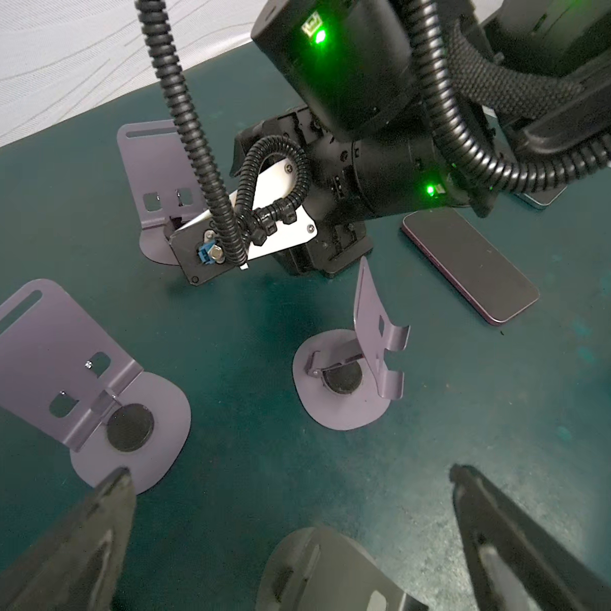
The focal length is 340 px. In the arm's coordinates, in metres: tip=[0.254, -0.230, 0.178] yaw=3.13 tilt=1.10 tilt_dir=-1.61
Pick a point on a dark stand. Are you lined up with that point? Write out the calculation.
Dark stand: pixel (317, 572)
Spot straight below the gripper: (275, 533)
Offset right in the image ≈ 0.016 m
Offset up in the image ≈ -0.018 m
Image right, in the arm's axes = (cos(yaw), sin(yaw)) = (cos(3.13), sin(3.13)) = (-1.000, 0.012)
Image up, in the arm's axes = (-sin(yaw), cos(yaw)) = (-0.012, -1.000)
Move = offset right × image right + offset up × image up = 0.016 × (-1.000, 0.012) + (-0.018) × (-0.012, -1.000) = (-0.016, 0.018) m
Goal = tip + move = (0.254, -0.230) + (-0.016, 0.018) = (0.238, -0.212) m
Distance to move = √((-0.016)² + 0.018²) = 0.024 m
Lined up (within 0.02 m)? 0.024 ≥ 0.02, so no
